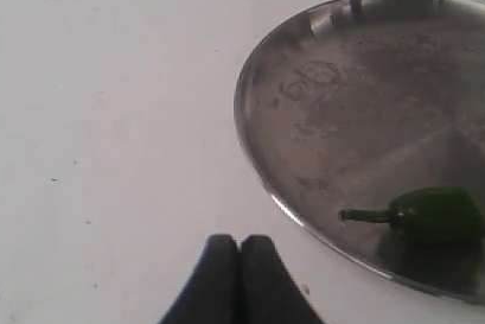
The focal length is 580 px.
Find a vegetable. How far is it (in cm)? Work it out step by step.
Location: (429, 216)
Edge pixels: (411, 193), (416, 242)
Size in pixels = sqrt((416 - 411)^2 + (242 - 193)^2) = 49 px
Actual size ≈ 2.3 cm
Depth = focal length * actual size / size in pixels = 580 * 2.3 / 49 = 27.2 cm
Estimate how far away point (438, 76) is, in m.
0.38
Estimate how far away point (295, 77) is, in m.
0.38
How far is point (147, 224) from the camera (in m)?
0.28
